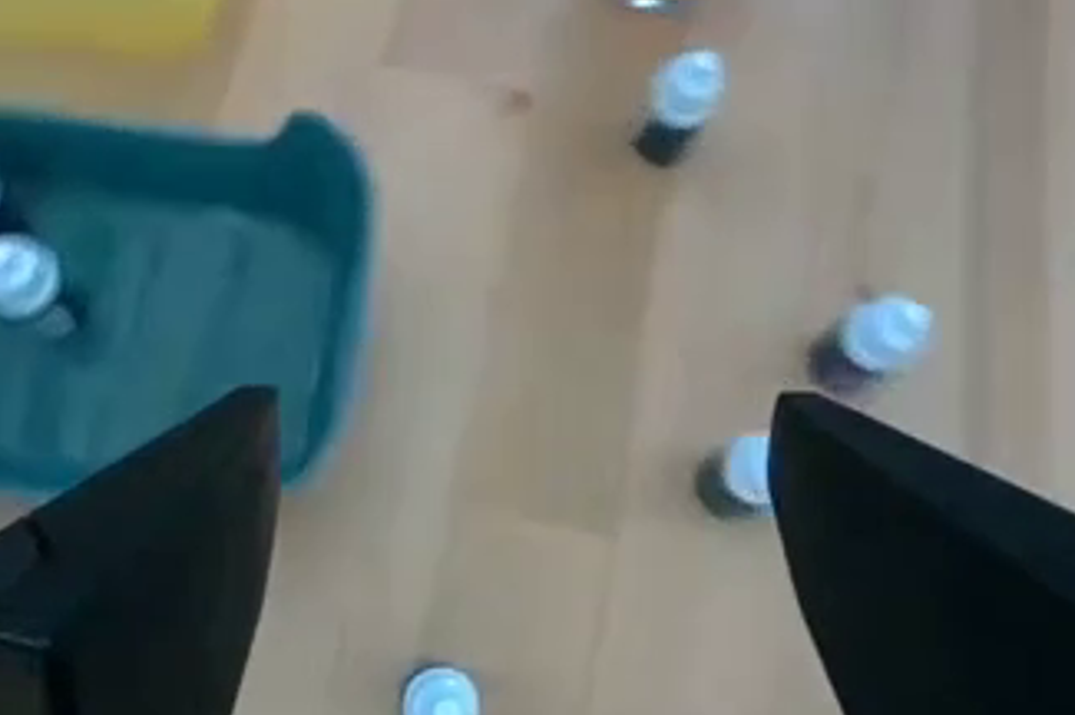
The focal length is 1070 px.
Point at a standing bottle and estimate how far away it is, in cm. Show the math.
Pixel: (438, 710)
Opposite edges: (398, 706), (481, 706)
Apparent size = 481 - 398 = 83 px
Actual size ≈ 1.9 cm
Depth = focal length * actual size / apparent size = 1070 * 1.9 / 83 = 24.5 cm
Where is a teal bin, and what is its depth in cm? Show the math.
Pixel: (183, 306)
Opposite edges: (2, 484), (47, 113)
Apparent size = sqrt((47 - 2)^2 + (484 - 113)^2) = 374 px
Actual size ≈ 10.1 cm
Depth = focal length * actual size / apparent size = 1070 * 10.1 / 374 = 28.9 cm
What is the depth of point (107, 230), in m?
0.318
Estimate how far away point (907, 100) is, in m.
0.347
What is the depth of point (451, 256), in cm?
32.2
